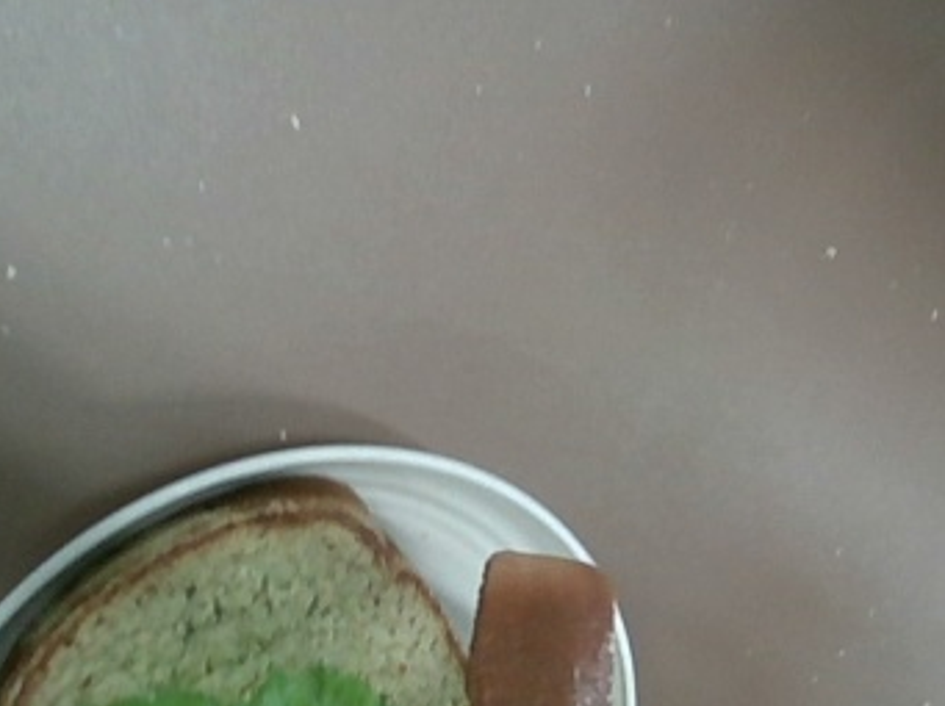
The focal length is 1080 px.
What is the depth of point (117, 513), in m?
0.250
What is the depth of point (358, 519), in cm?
28.2
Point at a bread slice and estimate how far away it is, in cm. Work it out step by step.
Pixel: (278, 574)
Opposite edges: (25, 635), (437, 603)
Span in the image = sqrt((437 - 25)^2 + (635 - 603)^2) = 413 px
Real span: about 10.2 cm
Depth = focal length * real span / span in the image = 1080 * 10.2 / 413 = 26.7 cm
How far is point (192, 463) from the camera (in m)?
0.280
